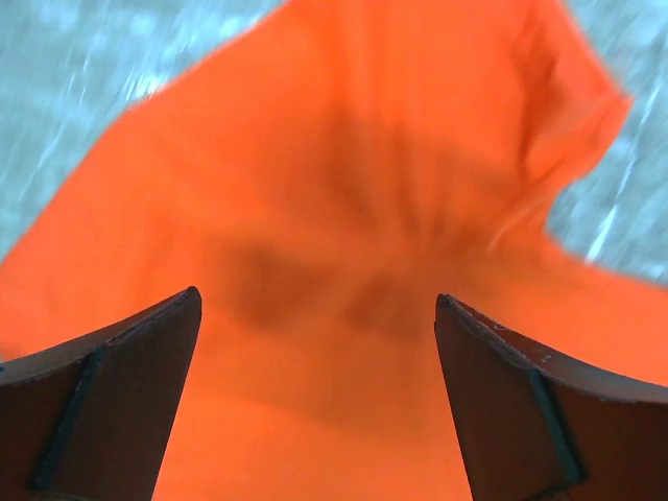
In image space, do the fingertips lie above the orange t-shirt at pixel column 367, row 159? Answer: no
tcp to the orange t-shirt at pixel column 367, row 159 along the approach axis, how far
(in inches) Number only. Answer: 2.8
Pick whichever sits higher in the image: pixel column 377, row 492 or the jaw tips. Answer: the jaw tips
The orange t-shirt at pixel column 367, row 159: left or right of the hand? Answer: right
